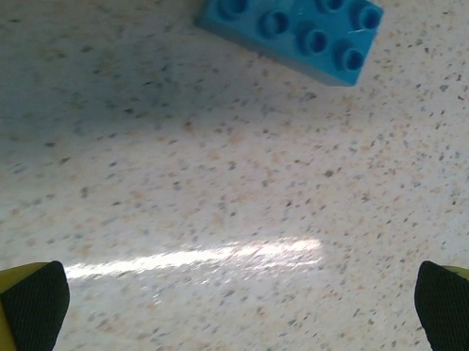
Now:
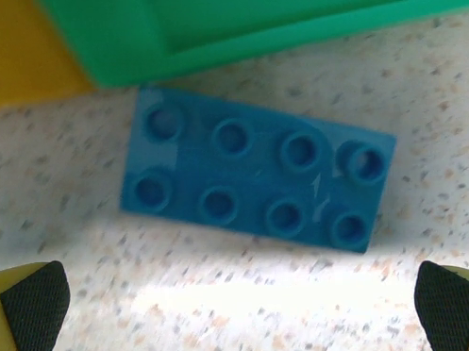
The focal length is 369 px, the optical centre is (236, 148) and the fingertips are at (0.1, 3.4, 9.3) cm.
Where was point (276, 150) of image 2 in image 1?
out of view
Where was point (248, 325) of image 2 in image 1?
[256, 143]
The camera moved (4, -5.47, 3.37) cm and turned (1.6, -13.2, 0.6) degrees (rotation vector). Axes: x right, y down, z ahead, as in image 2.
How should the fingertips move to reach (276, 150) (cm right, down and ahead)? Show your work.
Same point in image 1: out of view, so can't triangulate
Depth by eye ≈ 8.8 cm
Right of the camera = (x - centre x) · depth / focal length = (276 - 236) · 8.8 / 369 = 1.0 cm
Down from the camera = (y - centre y) · depth / focal length = (150 - 148) · 8.8 / 369 = 0.0 cm
Offset = (right, down, depth) - fingertips = (1.0, 0.0, 8.8) - (0.1, 3.4, 9.3) = (0.9, -3.4, -0.5) cm
Between the fingers? no
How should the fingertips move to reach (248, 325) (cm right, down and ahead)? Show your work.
Same point in image 1: (256, 143)
Lens distortion: small
Corrected for the turn = (256, 143) rotated by (-1.6, 13.2, -0.6) degrees = (344, 153)
Shift in y = 153 - 325 = -172 px
Pixels from centre = 153 - 148 = 5 px
Depth = (focal length · move down - pixels from centre · move ahead) / shift = (369 · (-5.47) - 5 · 3.37) / (-172) = (-2018.43 - 16.85) / (-172) = -2035.28 / (-172) = 11.8 cm
Right of the camera = (x - centre x) · depth / focal length = (248 - 236) · 11.8 / 369 = 0.4 cm
Down from the camera = (y - centre y) · depth / focal length = (325 - 148) · 11.8 / 369 = 5.7 cm
Offset = (right, down, depth) - fingertips = (0.4, 5.7, 11.8) - (0.1, 3.4, 9.3) = (0.3, 2.3, 2.5) cm
Between the fingers? no
